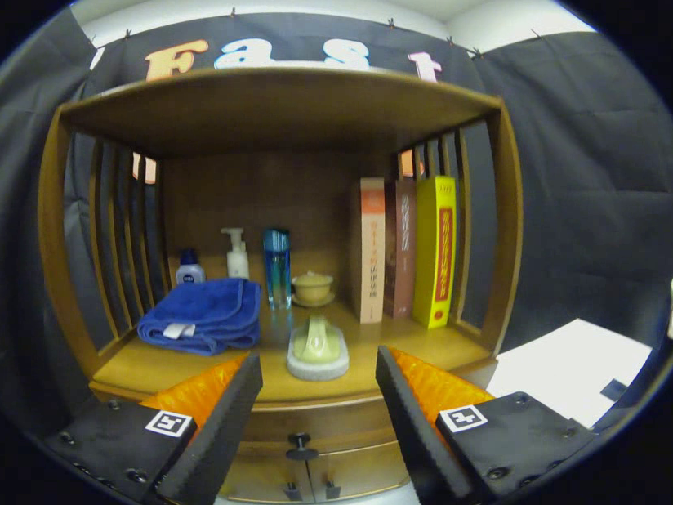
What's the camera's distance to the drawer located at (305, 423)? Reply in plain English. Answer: That's 9.7in.
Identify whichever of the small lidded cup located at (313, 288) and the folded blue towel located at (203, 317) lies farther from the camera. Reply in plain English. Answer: It's the small lidded cup.
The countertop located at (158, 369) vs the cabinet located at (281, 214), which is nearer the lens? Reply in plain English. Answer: Should be the countertop.
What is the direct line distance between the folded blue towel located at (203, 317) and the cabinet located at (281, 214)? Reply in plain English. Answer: Straight line: 12.4in.
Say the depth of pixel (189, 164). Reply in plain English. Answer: 20.0in or so.
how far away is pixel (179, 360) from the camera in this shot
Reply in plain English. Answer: About 11.9in from the camera.
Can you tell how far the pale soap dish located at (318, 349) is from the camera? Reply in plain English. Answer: 11.9in.
